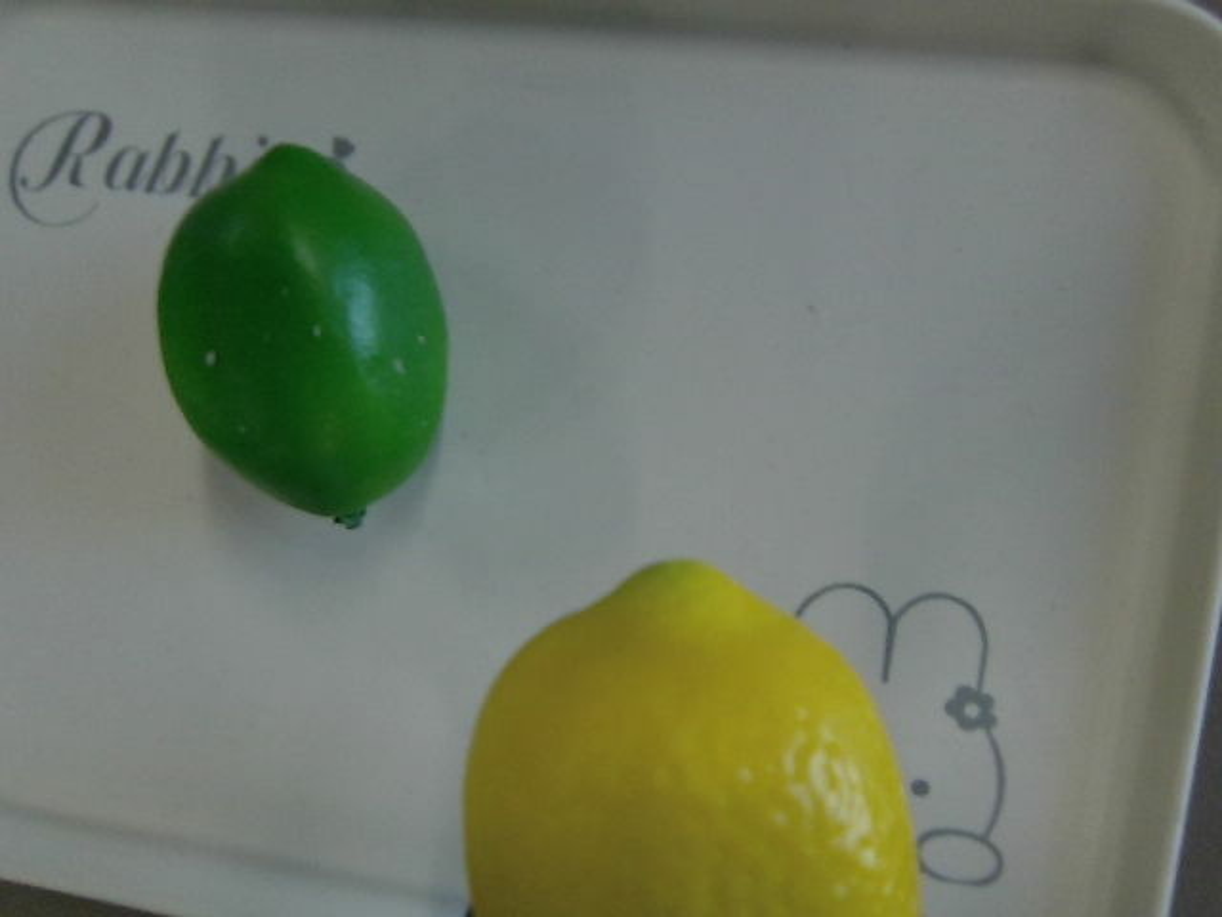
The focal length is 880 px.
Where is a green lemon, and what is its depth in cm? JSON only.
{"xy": [302, 329], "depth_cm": 15.7}
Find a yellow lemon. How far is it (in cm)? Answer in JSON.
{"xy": [688, 755], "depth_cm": 12.6}
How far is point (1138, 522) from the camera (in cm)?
18.4
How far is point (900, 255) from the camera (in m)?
0.187
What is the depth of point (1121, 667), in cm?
18.7
